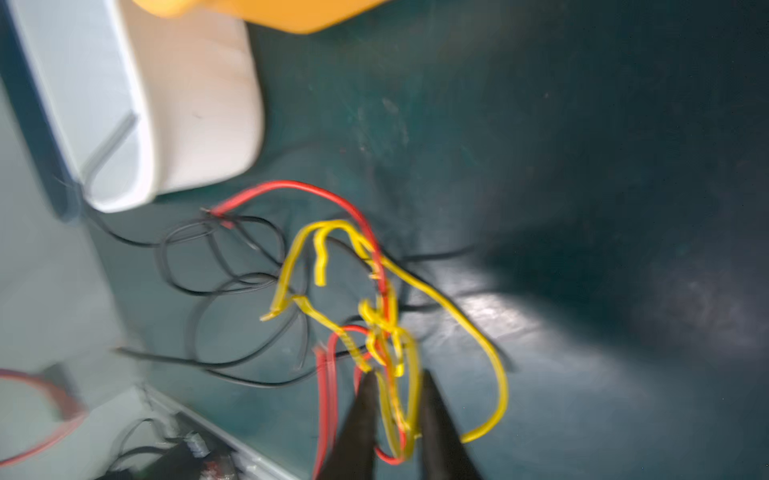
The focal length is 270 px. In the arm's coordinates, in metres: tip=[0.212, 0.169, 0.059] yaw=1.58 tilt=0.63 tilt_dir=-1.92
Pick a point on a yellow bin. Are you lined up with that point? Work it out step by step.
Yellow bin: pixel (316, 19)
Going straight down, the gripper lands at: (449, 319)
Offset right in the picture ≈ -0.056 m
Offset up in the picture ≈ 0.125 m
Picture right, in the arm's axes = (cos(yaw), sin(yaw)) = (cos(1.58), sin(1.58)) = (-0.009, 1.000)
Picture up, in the arm's axes = (-sin(yaw), cos(yaw)) = (-1.000, -0.009)
Move = offset right · picture right + offset up · picture up = -0.056 · (-0.009, 1.000) + 0.125 · (-1.000, -0.009) = (-0.124, -0.057) m
Target = tip + move = (0.212, 0.169) + (-0.124, -0.057) = (0.088, 0.112) m
Distance to move = √((-0.124)² + (-0.057)²) = 0.136 m
Lined up (within 0.02 m)? 0.136 ≥ 0.02, so no
